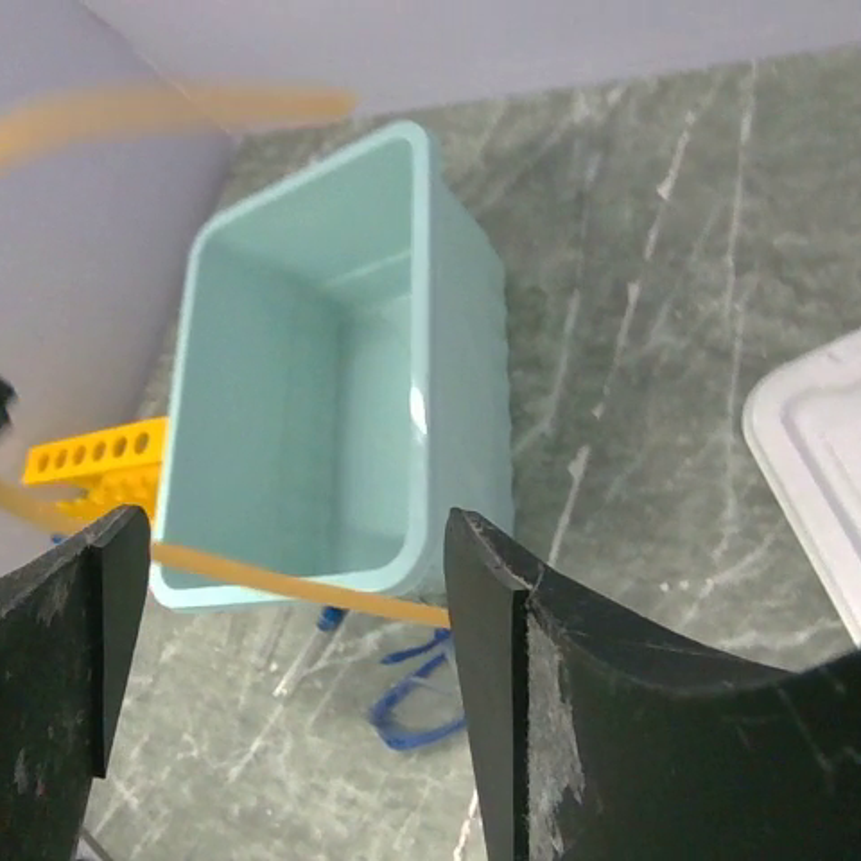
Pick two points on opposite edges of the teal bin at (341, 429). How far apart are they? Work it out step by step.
Real size ≈ 22.9 cm
Edge pixels: (180, 332), (504, 371)
Size in pixels = sqrt((504 - 180)^2 + (371 - 332)^2) = 326 px
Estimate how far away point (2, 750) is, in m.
0.08
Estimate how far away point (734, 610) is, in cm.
40.9
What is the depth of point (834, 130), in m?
0.45
